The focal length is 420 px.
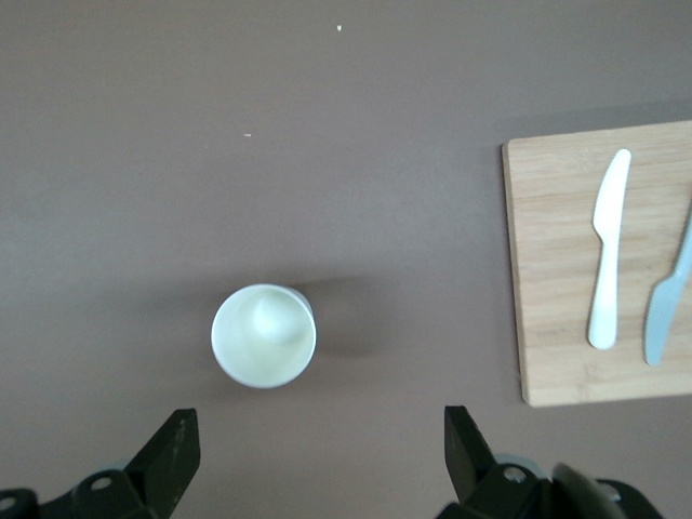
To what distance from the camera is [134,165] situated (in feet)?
1.25

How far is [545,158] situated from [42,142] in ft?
1.49

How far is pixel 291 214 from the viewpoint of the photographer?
0.38m

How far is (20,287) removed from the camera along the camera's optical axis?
387 millimetres

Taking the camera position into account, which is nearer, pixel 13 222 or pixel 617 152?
pixel 617 152

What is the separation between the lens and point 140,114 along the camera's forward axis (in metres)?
0.38

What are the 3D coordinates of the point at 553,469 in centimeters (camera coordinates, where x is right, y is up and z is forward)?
(18.9, -19.3, 38.4)

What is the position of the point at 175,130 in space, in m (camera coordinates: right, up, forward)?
(-0.158, 0.120, 0.381)

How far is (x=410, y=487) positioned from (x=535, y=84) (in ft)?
1.26

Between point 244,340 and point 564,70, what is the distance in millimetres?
369

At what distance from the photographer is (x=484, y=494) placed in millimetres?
97

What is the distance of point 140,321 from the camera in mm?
387

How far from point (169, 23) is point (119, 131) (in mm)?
108

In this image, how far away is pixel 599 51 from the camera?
1.215 feet

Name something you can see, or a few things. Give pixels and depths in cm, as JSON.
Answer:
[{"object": "wooden cutting board", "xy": [553, 270], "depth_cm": 36.5}]

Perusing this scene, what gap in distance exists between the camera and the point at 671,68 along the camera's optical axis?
0.37 m
